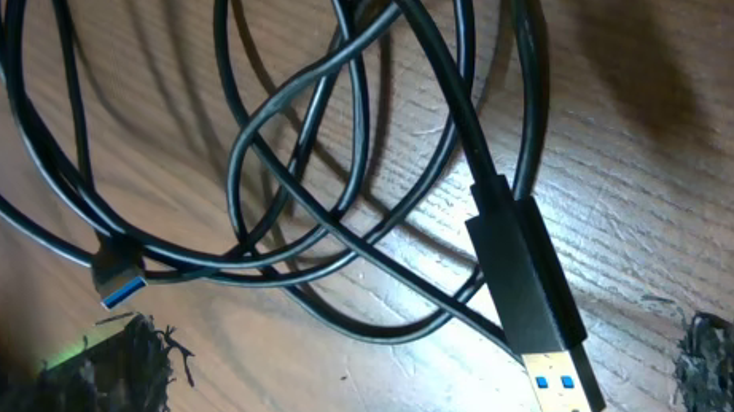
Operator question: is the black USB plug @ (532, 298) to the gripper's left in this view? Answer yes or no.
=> no
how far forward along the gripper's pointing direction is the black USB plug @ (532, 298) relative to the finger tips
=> That'd be 1.3 cm.
